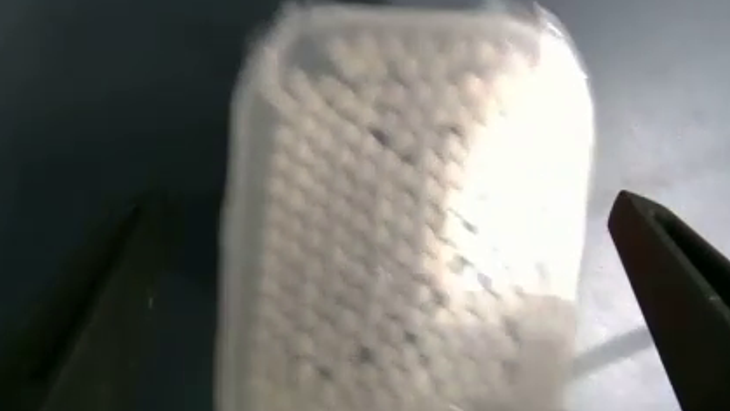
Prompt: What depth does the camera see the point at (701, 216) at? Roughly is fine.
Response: 18cm

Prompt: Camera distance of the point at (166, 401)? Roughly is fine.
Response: 19cm

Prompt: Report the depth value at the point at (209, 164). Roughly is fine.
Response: 19cm

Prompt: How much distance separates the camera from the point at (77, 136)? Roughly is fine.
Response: 19cm

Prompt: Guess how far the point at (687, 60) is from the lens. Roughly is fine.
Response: 17cm

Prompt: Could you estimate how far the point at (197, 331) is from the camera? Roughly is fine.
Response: 19cm

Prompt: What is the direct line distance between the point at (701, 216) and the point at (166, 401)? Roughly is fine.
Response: 18cm

